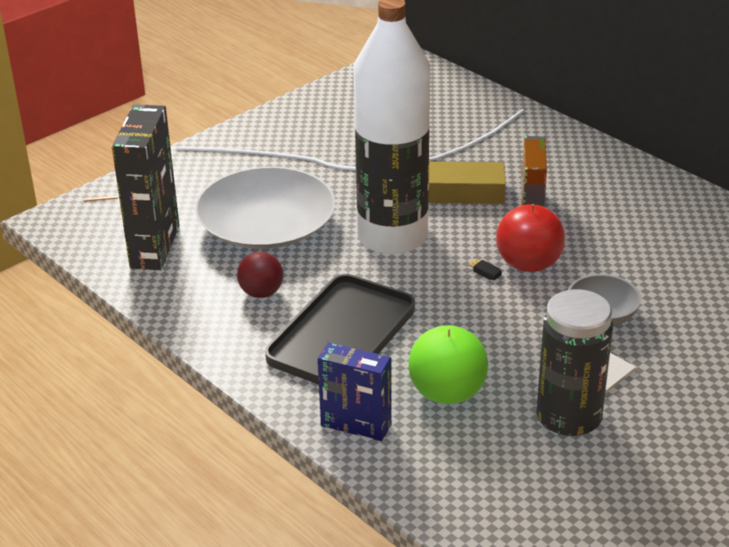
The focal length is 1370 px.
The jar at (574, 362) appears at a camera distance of 1.3 m.
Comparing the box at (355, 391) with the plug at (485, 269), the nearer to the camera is the box.
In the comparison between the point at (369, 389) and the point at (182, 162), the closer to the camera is the point at (369, 389).
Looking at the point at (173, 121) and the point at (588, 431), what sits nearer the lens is the point at (588, 431).
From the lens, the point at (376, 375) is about 1.3 m away.
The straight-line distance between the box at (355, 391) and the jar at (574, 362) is 0.2 m.
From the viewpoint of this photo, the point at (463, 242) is 1.7 m away.
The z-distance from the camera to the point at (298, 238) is 1.6 m.
